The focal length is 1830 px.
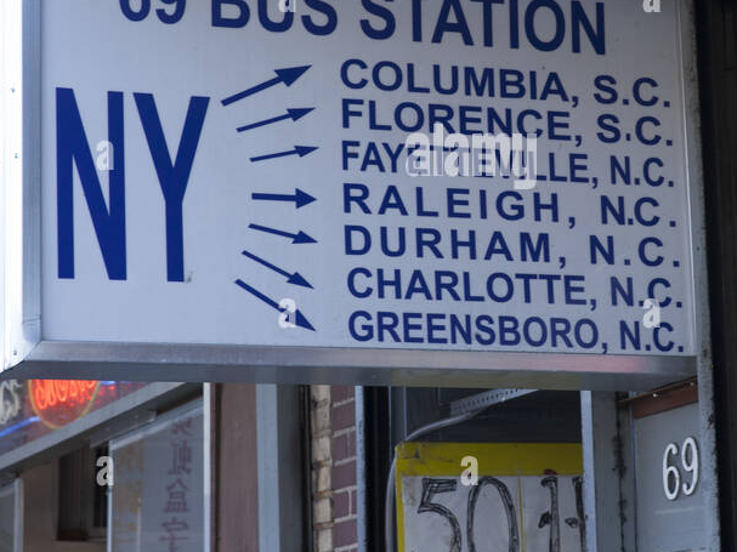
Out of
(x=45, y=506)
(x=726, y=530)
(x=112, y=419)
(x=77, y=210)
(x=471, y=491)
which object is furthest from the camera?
(x=45, y=506)

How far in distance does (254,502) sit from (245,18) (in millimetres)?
2739

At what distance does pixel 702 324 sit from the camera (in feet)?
12.1

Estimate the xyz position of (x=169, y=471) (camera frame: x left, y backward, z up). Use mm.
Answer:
(731, -6834, -719)

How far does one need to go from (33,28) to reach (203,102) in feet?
1.06

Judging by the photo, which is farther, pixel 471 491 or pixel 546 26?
pixel 471 491

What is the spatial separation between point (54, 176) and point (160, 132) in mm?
213

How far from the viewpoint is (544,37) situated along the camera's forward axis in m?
3.59

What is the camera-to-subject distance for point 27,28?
127 inches

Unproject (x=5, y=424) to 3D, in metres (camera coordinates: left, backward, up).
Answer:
(1.67, -8.56, -0.68)

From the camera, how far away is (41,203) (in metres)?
3.15

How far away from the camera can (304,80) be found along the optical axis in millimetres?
3406

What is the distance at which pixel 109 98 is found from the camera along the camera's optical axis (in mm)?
3254

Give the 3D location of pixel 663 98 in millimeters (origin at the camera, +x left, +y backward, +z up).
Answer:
(-597, -3677, 359)

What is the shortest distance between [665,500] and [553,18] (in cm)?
112

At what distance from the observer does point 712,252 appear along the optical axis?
3.75 meters

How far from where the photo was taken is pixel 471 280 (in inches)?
134

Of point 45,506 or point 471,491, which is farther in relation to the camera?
point 45,506

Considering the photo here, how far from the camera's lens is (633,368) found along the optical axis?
140 inches

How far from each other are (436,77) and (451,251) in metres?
0.35

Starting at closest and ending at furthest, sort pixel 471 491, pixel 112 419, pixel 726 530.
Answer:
pixel 726 530 → pixel 471 491 → pixel 112 419

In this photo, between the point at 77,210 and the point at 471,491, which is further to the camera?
the point at 471,491

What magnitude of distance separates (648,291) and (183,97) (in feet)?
3.26
